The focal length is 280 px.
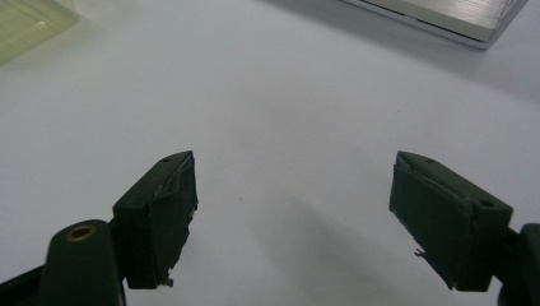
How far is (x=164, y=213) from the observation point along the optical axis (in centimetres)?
7.3

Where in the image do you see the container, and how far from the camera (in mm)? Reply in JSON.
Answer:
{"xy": [28, 21], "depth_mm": 219}

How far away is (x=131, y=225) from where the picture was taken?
0.07 m

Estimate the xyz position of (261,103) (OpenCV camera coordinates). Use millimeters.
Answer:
(-5, -32, 176)

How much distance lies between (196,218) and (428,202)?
0.334 feet

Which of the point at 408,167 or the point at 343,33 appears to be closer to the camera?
the point at 408,167

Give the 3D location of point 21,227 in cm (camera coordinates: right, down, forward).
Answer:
(-12.1, 3.6, 13.4)

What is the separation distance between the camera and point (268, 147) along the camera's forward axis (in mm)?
159

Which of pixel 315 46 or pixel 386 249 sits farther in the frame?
pixel 315 46

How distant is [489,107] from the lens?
17.6 cm

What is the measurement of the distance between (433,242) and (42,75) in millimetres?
242

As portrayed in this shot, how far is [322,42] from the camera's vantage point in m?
0.21

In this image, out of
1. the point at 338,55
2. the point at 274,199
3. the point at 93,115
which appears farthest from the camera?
the point at 338,55

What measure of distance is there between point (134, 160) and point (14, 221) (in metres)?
0.06

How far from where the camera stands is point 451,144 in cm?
16.1

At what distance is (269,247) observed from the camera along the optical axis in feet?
0.43

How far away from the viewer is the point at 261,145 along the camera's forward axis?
0.16 metres

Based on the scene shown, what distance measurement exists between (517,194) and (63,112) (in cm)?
26.7
